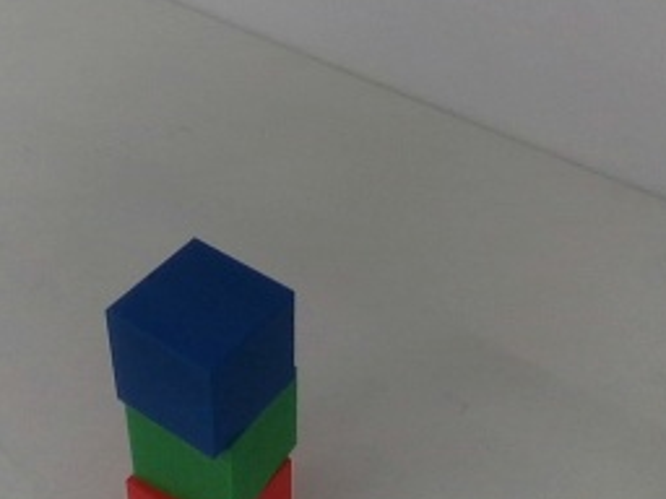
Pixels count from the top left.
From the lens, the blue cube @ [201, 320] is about 16 inches away.
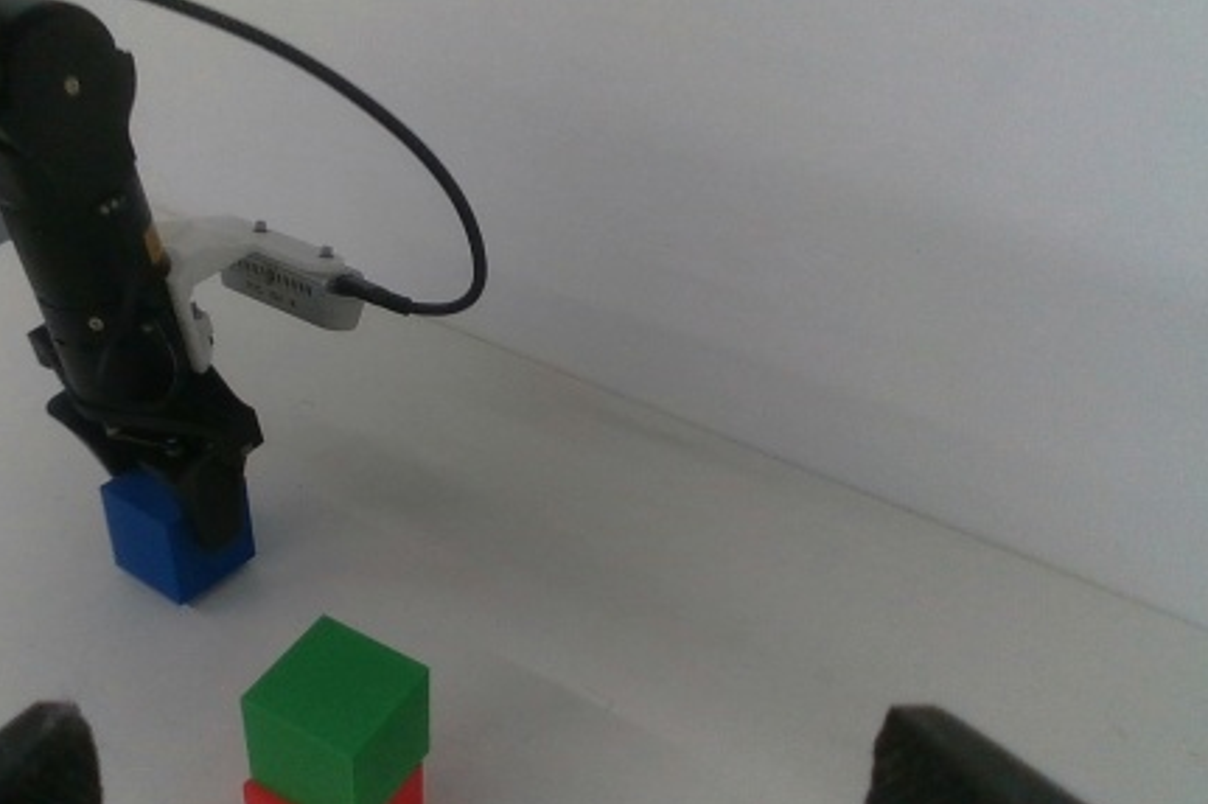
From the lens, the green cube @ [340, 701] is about 18 inches away.
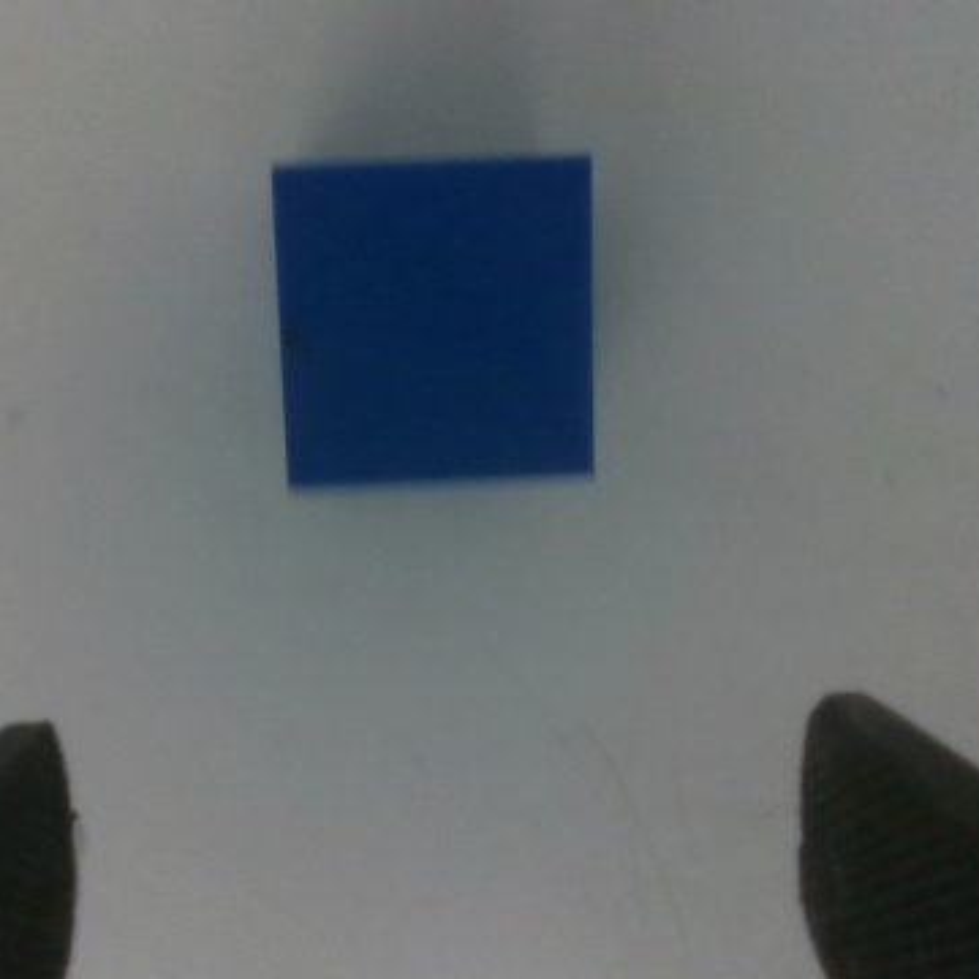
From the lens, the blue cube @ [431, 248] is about 8 inches away.
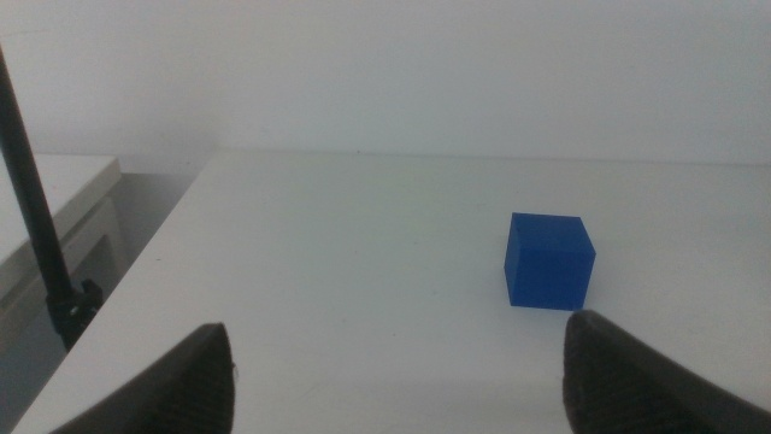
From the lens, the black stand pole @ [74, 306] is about 17 inches away.
